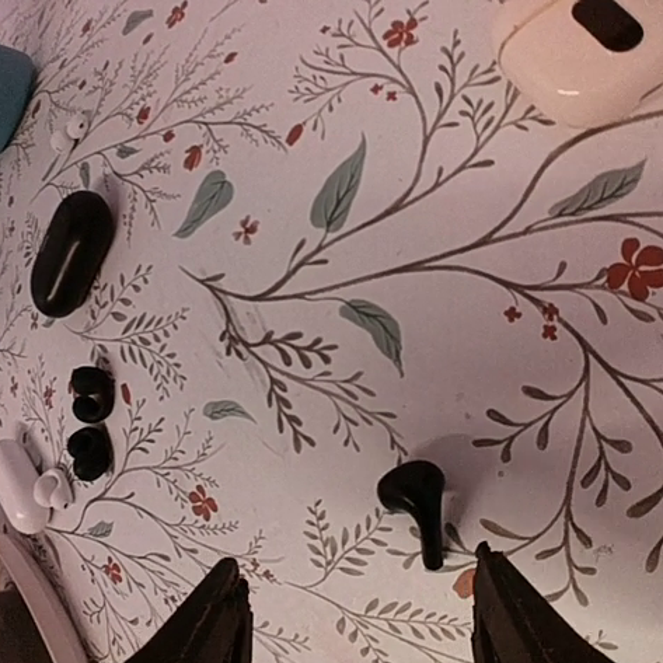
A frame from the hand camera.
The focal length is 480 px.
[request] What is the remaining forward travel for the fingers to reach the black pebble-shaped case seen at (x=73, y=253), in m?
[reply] 0.127 m
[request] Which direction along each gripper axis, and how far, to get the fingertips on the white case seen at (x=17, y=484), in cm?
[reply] Left: 19.2 cm, down: 8.2 cm and forward: 9.8 cm
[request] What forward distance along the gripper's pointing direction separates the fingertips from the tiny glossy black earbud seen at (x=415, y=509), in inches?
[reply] 0.9 in
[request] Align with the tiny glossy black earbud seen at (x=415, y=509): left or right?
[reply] Right
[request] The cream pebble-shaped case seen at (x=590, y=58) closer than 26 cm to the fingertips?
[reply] Yes
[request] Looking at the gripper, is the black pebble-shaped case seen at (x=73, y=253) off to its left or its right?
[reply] Left
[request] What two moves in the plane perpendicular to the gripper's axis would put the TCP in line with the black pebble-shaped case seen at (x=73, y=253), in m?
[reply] Left: 0.129 m and up: 0.039 m
